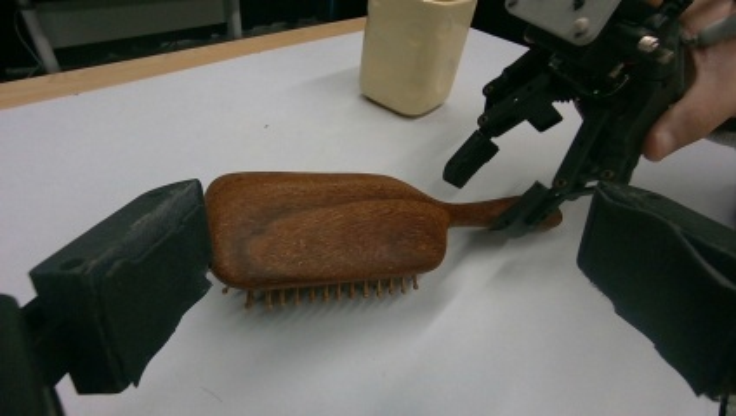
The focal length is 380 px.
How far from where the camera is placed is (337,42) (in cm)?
53.2

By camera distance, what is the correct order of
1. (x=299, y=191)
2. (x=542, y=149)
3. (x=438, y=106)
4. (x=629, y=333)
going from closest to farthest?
(x=299, y=191), (x=629, y=333), (x=542, y=149), (x=438, y=106)

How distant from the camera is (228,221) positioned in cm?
17.6

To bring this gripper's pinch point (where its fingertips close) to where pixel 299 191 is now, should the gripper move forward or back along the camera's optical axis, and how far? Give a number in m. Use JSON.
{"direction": "forward", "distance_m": 0.090}

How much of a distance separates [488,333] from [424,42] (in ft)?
0.807

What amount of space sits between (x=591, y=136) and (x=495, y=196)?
0.110 metres

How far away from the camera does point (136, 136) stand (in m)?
0.304

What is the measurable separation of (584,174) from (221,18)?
187.4cm

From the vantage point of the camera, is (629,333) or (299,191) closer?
(299,191)

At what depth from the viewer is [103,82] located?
390mm

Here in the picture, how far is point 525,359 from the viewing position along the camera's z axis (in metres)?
0.200

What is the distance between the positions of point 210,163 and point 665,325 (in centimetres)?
28.8

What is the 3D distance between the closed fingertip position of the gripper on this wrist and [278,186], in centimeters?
10.7

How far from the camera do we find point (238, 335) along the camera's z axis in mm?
189

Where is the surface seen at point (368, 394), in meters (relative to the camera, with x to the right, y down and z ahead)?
(0.000, 0.087, 0.176)

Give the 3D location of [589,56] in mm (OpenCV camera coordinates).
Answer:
(114, -78, 193)

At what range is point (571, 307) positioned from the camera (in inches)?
9.12

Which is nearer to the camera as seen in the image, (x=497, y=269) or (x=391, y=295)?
(x=391, y=295)

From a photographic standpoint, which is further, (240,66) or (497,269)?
(240,66)

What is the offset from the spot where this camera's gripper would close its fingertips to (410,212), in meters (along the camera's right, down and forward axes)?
(0.014, 0.000, 0.103)

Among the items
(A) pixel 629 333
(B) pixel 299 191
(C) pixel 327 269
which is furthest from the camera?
(A) pixel 629 333

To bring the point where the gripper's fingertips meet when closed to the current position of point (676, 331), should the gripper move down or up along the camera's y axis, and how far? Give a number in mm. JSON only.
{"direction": "down", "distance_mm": 19}

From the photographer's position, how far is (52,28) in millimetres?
1280

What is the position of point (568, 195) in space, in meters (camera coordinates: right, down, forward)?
(0.114, -0.008, 0.214)

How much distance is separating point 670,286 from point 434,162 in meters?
0.277

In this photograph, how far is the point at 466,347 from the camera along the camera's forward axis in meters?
0.201

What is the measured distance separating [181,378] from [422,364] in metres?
0.114
